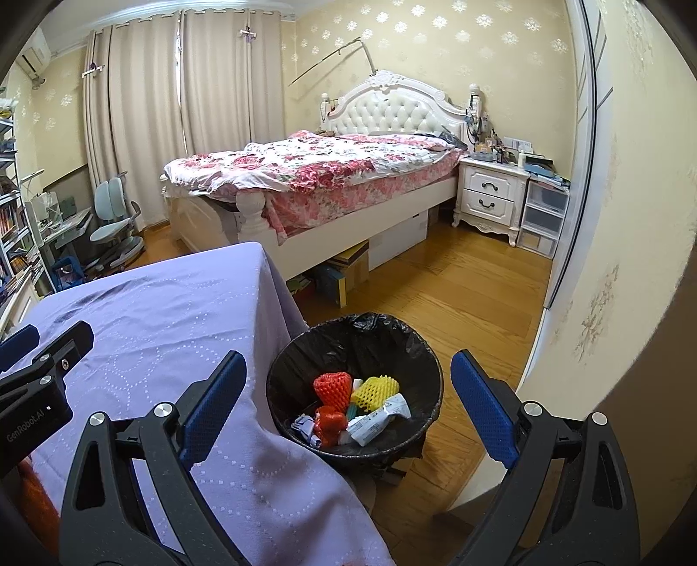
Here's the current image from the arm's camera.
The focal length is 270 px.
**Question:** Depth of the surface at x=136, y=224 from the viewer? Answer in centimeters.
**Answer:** around 212 centimeters

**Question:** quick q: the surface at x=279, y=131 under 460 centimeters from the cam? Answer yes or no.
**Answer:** yes

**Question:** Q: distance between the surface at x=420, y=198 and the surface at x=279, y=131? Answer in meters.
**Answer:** around 2.47 meters

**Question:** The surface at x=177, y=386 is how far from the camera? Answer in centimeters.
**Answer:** around 22 centimeters

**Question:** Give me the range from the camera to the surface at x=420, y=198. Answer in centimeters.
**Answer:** around 150 centimeters

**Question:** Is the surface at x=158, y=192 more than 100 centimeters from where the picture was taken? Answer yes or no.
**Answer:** yes

